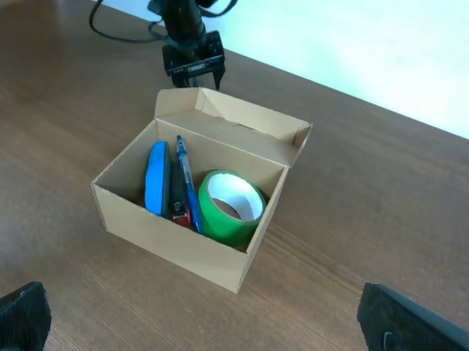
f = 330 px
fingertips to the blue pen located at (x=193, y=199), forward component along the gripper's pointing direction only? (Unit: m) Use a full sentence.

Depth-wise, along the approach, the blue pen located at (x=193, y=199) lies in front of the fingers by 0.279 m.

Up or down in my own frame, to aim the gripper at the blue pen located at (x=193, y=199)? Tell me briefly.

You'd move down.

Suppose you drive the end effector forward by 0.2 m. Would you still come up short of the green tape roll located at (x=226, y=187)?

yes

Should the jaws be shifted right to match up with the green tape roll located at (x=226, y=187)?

yes

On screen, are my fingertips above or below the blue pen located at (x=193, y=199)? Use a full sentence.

In the image, the fingertips are below the blue pen located at (x=193, y=199).

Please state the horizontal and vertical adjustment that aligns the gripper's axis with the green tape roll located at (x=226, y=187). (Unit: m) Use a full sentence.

It's 0.024 m to the right and 0.121 m down in the gripper's frame.

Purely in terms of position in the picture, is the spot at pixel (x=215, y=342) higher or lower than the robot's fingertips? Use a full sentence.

The spot at pixel (x=215, y=342) is lower in the picture.

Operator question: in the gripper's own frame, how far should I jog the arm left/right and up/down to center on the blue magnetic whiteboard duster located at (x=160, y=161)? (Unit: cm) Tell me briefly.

You'd move 6.3 cm to the left and 8.5 cm down.

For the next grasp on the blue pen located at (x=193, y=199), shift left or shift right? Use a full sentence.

To line up with the blue pen located at (x=193, y=199), the gripper must shift left.

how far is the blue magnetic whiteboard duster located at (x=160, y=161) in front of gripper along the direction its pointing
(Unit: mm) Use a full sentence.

Depth-wise, along the approach, the blue magnetic whiteboard duster located at (x=160, y=161) lies in front of the fingers by 324 mm.

